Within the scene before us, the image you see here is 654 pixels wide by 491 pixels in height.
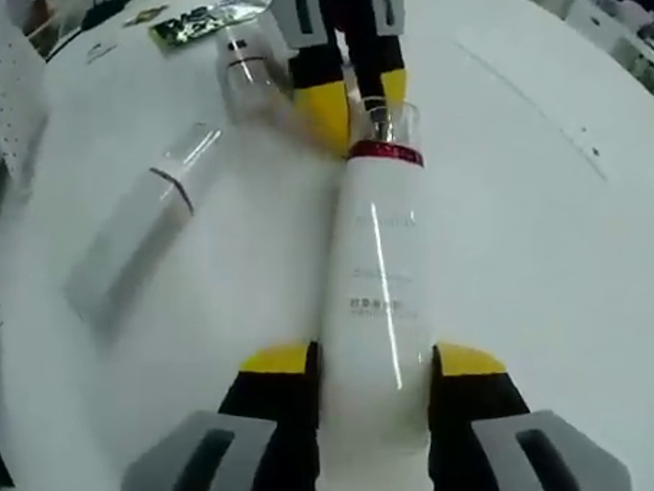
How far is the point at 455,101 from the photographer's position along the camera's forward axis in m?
0.217

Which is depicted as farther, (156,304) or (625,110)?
(625,110)

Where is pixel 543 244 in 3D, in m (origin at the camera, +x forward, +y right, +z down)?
(0.158, 0.136, 0.002)

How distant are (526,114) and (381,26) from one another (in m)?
0.170

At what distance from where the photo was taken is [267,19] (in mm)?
278

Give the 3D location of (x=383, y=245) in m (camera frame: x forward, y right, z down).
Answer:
(0.115, 0.022, 0.000)

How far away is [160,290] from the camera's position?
0.471 ft

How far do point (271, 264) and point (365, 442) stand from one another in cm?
9.5

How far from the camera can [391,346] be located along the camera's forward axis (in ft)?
0.322

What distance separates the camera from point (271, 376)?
87 mm

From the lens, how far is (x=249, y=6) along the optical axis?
299 millimetres

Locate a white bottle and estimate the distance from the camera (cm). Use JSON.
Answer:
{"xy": [376, 271], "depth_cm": 11.1}

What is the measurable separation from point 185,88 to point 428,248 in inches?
9.16

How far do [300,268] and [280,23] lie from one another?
125mm

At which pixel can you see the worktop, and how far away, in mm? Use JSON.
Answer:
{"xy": [585, 264], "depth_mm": 151}

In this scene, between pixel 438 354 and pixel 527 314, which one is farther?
pixel 527 314

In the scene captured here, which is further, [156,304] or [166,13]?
[166,13]

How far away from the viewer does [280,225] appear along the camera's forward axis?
0.530ft

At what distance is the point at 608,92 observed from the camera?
0.909 feet
